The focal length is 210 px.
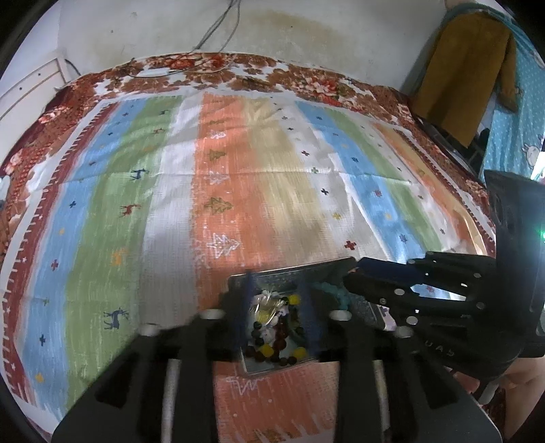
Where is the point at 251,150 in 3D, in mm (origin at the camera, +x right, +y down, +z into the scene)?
(-51, -154, 408)

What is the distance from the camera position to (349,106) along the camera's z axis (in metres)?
0.780

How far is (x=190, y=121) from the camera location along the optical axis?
0.434 metres

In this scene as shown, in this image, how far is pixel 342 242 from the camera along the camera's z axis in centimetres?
31.6

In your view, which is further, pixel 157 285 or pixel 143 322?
pixel 157 285

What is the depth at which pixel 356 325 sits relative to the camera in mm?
69

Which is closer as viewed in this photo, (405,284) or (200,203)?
(405,284)

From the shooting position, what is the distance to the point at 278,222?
313 millimetres

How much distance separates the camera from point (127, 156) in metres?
0.320

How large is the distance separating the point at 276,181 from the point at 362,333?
32.7 centimetres

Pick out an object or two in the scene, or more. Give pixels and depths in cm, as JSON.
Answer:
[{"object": "striped cloth", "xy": [238, 170], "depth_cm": 36.3}, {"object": "open metal tin", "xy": [293, 271], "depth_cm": 20.1}, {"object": "small gold earring", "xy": [269, 308], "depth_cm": 21.8}]

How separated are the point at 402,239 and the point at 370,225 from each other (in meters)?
0.082

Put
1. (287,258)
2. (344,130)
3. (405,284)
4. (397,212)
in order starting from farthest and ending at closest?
(344,130)
(397,212)
(287,258)
(405,284)

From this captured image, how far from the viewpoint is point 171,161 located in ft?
1.111

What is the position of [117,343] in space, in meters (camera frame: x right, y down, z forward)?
(-0.172, 0.128, 0.150)

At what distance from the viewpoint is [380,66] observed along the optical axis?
34.38 inches

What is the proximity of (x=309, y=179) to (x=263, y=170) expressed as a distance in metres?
0.089

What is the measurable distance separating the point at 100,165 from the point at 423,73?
168.7 cm
